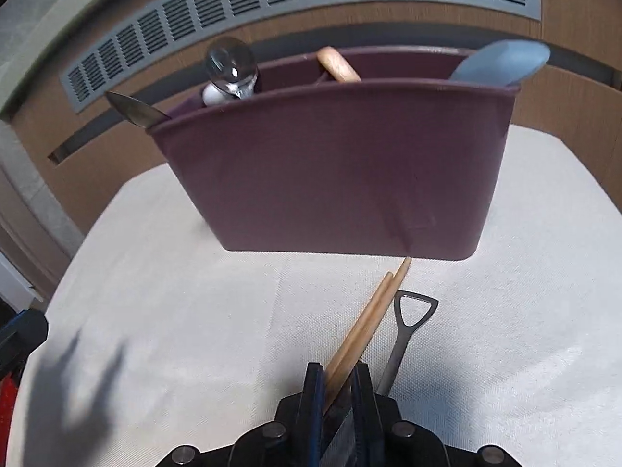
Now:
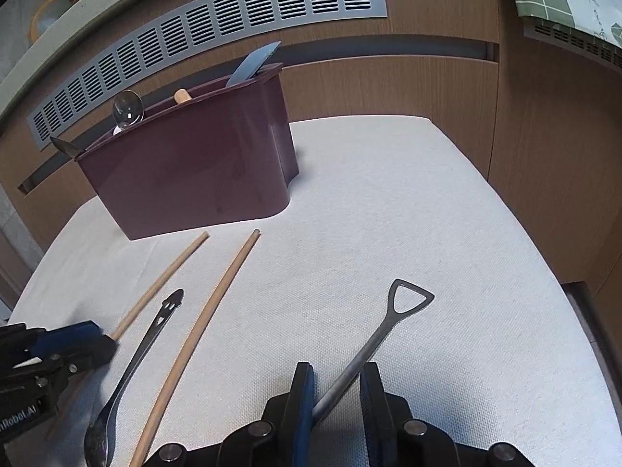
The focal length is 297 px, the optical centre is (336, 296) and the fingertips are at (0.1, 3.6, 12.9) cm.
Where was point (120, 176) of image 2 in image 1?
[221, 162]
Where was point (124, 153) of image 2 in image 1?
[235, 133]
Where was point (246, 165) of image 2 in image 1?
[465, 188]
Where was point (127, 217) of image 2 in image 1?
[225, 219]
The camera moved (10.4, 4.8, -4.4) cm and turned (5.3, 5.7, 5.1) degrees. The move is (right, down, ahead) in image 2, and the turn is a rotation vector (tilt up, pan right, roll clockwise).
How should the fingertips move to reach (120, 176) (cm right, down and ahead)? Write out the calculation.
Match in image 1: (221, 162)
Lens distortion: too large to triangulate
Depth ≈ 17.7 cm
Right of the camera ≈ -17.4 cm
Down from the camera ≈ -9.7 cm
Offset = (right, down, depth) - fingertips = (-17.4, -9.7, 17.7) - (0.1, 3.6, 12.9) = (-17.5, -13.3, 4.8) cm
Is that point where the fingertips would close? no
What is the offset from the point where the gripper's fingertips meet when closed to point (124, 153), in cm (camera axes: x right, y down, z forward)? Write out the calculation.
Match in image 1: (235, 133)
Lens distortion: too large to triangulate
Depth ≈ 16.1 cm
Right of the camera ≈ -15.9 cm
Down from the camera ≈ -10.7 cm
Offset = (right, down, depth) - fingertips = (-15.9, -10.7, 16.1) - (0.1, 3.6, 12.9) = (-16.0, -14.3, 3.2) cm
Is that point where the fingertips would close? no
